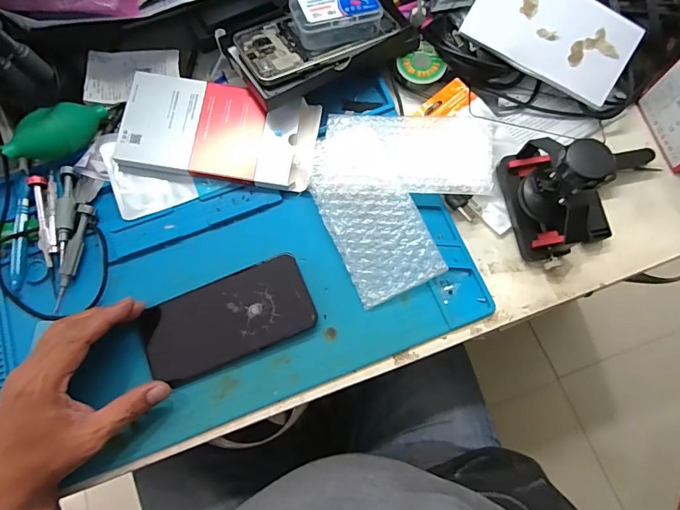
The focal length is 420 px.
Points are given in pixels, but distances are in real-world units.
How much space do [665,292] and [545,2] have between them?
856 millimetres

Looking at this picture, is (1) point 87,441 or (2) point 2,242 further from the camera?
(2) point 2,242

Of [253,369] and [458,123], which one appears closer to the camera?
[253,369]

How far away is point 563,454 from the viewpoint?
100.5 cm

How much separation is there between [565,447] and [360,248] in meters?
0.921

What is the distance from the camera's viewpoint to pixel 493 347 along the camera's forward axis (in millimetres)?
1175

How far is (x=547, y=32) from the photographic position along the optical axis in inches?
17.14

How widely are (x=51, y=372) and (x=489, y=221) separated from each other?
0.424 meters

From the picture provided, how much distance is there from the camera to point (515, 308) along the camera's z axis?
1.349ft

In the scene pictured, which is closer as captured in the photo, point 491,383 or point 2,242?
point 2,242

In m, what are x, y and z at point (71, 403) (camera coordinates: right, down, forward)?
(-0.221, 0.122, 0.344)

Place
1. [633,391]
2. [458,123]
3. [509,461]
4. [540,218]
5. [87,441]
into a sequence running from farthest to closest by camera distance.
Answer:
[633,391], [509,461], [458,123], [540,218], [87,441]

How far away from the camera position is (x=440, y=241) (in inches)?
16.88

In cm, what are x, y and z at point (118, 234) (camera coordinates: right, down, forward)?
(-22.8, -2.1, 43.3)

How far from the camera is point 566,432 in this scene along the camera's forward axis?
40.52 inches

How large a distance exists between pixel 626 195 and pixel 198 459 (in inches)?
23.87

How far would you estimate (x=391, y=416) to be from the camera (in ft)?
1.883

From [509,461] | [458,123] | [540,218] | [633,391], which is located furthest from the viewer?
[633,391]

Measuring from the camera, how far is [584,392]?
1.144 metres

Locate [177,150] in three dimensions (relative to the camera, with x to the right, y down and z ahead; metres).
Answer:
(-0.168, -0.108, 0.434)

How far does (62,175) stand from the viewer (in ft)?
1.451

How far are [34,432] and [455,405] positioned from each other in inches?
18.06

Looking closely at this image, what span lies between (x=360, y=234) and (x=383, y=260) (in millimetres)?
34
